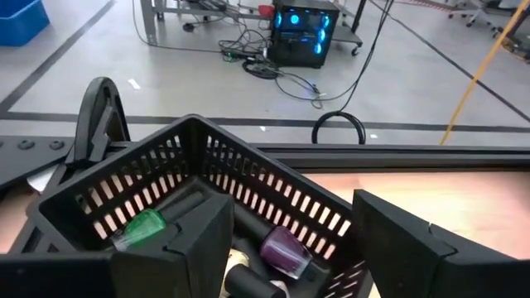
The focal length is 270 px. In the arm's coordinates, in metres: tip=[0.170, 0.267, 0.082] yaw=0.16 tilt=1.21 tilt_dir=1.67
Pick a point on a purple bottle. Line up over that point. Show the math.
Purple bottle: at (285, 250)
Where the gripper would land: (264, 274)
Offset right in the picture ≈ 0.013 m
Offset up in the picture ≈ 0.015 m
Picture right, in the arm's axes = (cos(yaw), sin(yaw)) = (cos(0.16), sin(0.16)) = (0.987, 0.159)
Picture up, in the arm's axes = (-sin(yaw), cos(yaw)) = (-0.159, 0.987)
Move = offset right * picture right + offset up * picture up = 0.013 * (0.987, 0.159) + 0.015 * (-0.159, 0.987) = (0.010, 0.017) m
Target = tip + move = (0.170, 0.267) + (0.010, 0.017) = (0.180, 0.284) m
Distance to move = sqrt(0.010^2 + 0.017^2) = 0.01972 m
Lined up already (within 0.02 m)? 0.01972 < 0.02, so yes
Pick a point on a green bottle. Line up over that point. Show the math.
Green bottle: at (146, 228)
Where the gripper would land: (264, 274)
Offset right in the picture ≈ -0.074 m
Offset up in the picture ≈ 0.023 m
Picture right, in the arm's axes = (cos(yaw), sin(yaw)) = (cos(0.16), sin(0.16)) = (0.987, 0.159)
Picture up, in the arm's axes = (-sin(yaw), cos(yaw)) = (-0.159, 0.987)
Move = offset right * picture right + offset up * picture up = -0.074 * (0.987, 0.159) + 0.023 * (-0.159, 0.987) = (-0.077, 0.011) m
Target = tip + move = (0.170, 0.267) + (-0.077, 0.011) = (0.093, 0.278) m
Distance to move = sqrt((-0.077)^2 + 0.011^2) = 0.078 m
Lined up already (within 0.02 m)? 0.078 >= 0.02, so no
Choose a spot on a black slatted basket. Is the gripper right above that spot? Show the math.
Black slatted basket: at (207, 179)
Where the gripper would land: (264, 274)
Offset right in the picture ≈ -0.045 m
Offset up in the picture ≈ 0.074 m
Picture right, in the arm's axes = (cos(yaw), sin(yaw)) = (cos(0.16), sin(0.16)) = (0.987, 0.159)
Picture up, in the arm's axes = (-sin(yaw), cos(yaw)) = (-0.159, 0.987)
Move = offset right * picture right + offset up * picture up = -0.045 * (0.987, 0.159) + 0.074 * (-0.159, 0.987) = (-0.056, 0.066) m
Target = tip + move = (0.170, 0.267) + (-0.056, 0.066) = (0.114, 0.333) m
Distance to move = sqrt((-0.056)^2 + 0.066^2) = 0.087 m
Lined up (within 0.02 m)? 0.087 >= 0.02, so no
